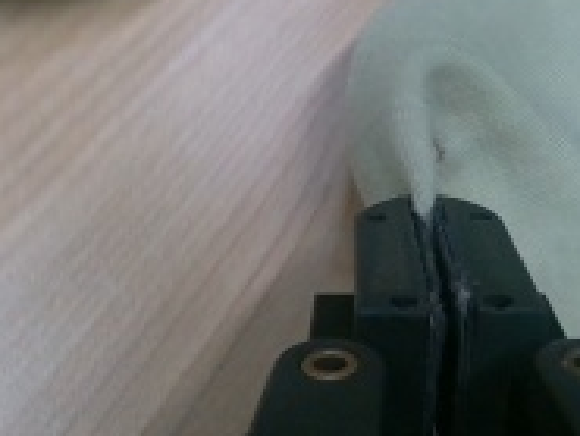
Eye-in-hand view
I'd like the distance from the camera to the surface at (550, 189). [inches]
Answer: 4.6 inches
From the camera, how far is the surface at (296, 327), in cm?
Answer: 12.2 centimetres
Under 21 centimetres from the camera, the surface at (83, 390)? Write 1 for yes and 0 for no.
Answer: 1
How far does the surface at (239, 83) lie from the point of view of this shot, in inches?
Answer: 5.6 inches
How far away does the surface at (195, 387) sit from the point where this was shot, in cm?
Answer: 11.8 centimetres
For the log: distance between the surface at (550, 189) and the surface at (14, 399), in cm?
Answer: 9.9 centimetres
